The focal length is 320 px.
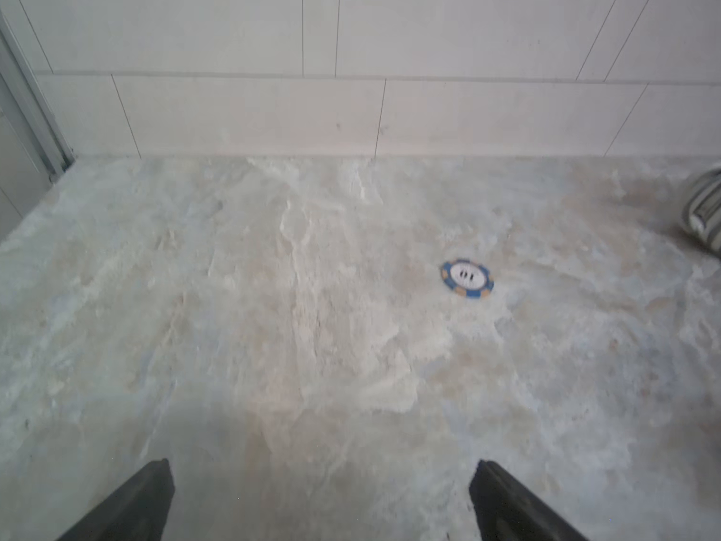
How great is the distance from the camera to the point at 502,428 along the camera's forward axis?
0.19m

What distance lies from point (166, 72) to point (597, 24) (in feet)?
1.57

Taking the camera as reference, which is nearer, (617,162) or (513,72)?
(513,72)

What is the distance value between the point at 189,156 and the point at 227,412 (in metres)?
0.35

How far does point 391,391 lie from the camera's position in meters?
0.19

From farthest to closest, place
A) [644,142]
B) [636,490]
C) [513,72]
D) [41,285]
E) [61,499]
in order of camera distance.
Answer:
[644,142] > [513,72] > [41,285] > [636,490] > [61,499]

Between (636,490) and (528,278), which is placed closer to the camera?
(636,490)

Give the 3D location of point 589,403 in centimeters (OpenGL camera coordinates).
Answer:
(13.7, -7.6, -20.8)

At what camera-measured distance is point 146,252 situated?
250 millimetres

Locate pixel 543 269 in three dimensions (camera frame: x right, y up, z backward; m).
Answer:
(0.152, -0.001, -0.294)

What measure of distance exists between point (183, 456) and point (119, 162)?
339mm

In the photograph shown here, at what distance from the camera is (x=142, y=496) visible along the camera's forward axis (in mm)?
67

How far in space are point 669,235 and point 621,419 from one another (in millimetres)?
233

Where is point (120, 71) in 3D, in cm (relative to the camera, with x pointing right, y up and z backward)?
(-26.3, 20.4, -33.4)

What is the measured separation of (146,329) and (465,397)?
21.1 cm

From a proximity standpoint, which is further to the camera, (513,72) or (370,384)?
(513,72)

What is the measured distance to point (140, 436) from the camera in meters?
0.15

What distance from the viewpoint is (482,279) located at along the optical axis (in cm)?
27.2

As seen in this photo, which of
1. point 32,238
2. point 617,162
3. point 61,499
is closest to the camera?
point 61,499

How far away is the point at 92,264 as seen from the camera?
0.762ft

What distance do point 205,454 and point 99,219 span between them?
0.793 ft

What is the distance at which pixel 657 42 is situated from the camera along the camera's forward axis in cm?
43.5

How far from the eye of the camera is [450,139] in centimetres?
46.0
